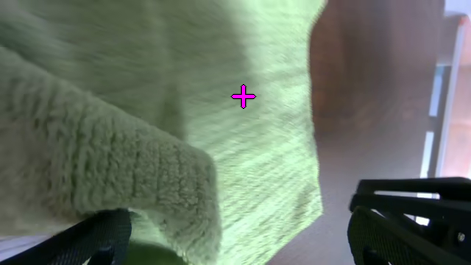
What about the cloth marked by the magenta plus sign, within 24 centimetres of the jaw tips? yes
